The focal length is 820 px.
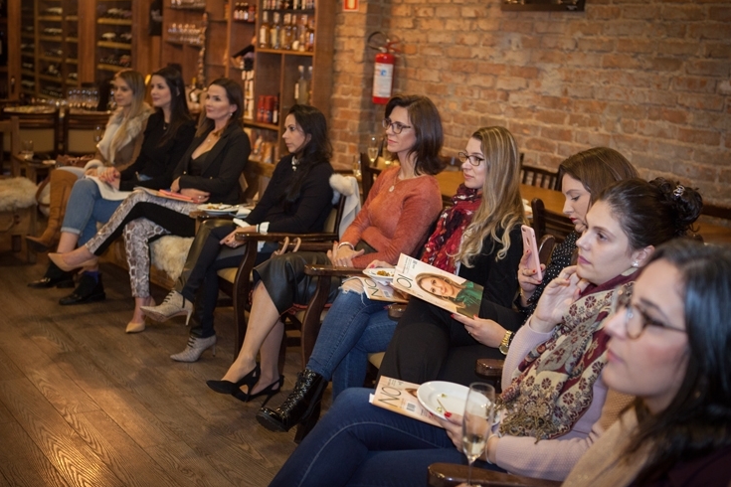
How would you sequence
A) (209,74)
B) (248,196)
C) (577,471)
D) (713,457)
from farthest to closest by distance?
(209,74) → (248,196) → (577,471) → (713,457)

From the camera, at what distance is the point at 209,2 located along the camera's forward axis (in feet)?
25.5

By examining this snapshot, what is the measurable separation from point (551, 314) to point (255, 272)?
166 centimetres

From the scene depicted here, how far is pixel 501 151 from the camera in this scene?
2895 mm

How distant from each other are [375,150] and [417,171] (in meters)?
1.59

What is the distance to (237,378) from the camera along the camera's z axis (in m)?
3.44

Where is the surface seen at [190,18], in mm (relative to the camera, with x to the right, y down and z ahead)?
(-1814, -2334, 8484)

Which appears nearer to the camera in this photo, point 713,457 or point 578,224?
point 713,457

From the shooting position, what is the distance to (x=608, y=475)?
1420mm

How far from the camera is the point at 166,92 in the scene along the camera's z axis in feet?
16.1

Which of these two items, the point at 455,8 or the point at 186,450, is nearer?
the point at 186,450

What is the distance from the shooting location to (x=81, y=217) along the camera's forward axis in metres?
4.66

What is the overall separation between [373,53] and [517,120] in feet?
4.69

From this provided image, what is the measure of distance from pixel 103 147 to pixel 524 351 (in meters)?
3.82

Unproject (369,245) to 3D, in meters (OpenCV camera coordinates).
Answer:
(0.02, 0.01, 3.51)

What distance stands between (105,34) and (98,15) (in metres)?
0.22

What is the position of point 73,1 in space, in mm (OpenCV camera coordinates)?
(-3405, -2820, 9547)

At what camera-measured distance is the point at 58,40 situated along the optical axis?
9686 millimetres

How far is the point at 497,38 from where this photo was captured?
17.5 feet

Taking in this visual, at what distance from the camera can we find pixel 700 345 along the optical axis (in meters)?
1.23

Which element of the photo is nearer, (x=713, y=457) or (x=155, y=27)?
(x=713, y=457)

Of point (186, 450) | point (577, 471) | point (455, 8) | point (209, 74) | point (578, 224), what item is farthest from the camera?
point (209, 74)

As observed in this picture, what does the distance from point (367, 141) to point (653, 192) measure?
4328mm
